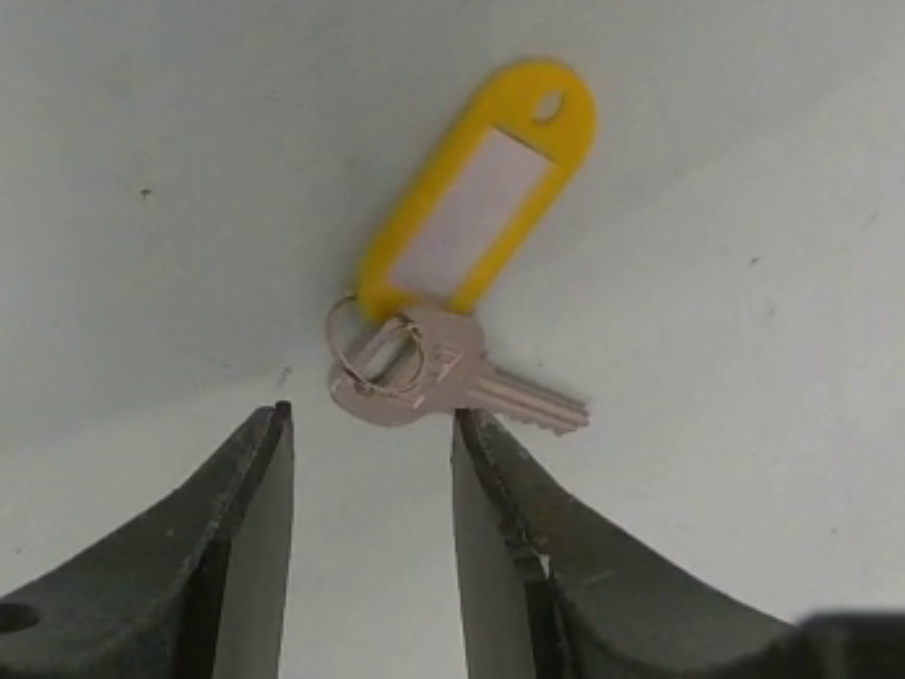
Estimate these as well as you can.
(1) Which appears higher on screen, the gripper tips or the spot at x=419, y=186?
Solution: The spot at x=419, y=186 is higher in the image.
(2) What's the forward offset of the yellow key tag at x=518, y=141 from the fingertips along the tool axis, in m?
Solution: Estimated 0.031 meters.
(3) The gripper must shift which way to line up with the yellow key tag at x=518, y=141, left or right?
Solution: Right, that's it.
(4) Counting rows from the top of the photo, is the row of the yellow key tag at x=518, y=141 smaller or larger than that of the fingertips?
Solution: The row number is smaller for the yellow key tag at x=518, y=141.
